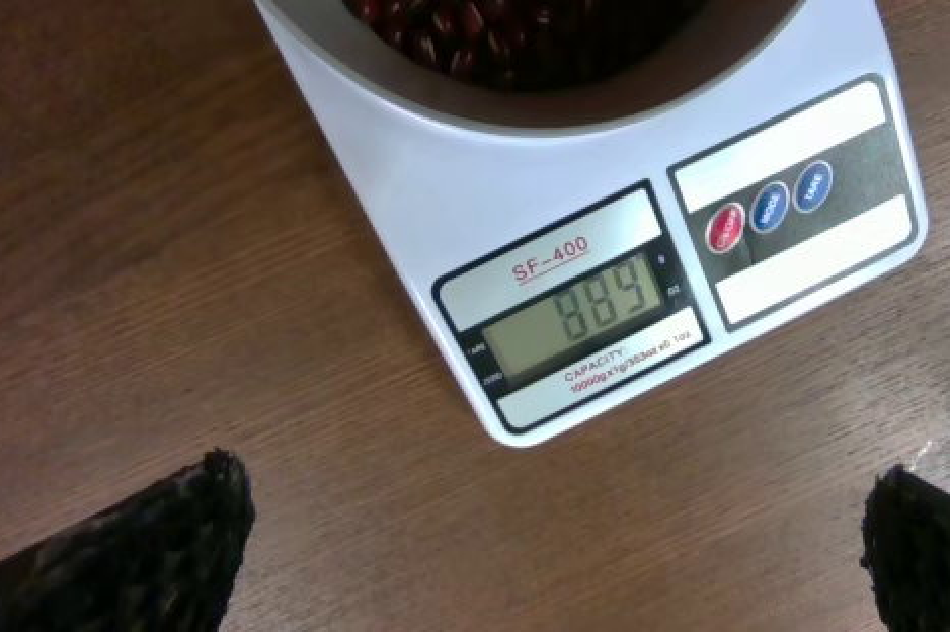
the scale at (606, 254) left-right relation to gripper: right
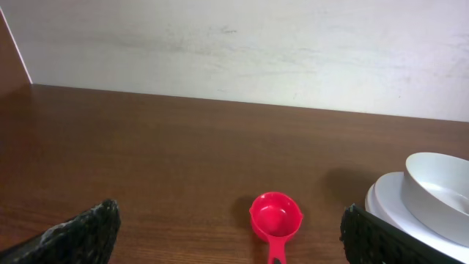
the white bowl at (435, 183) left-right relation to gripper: right
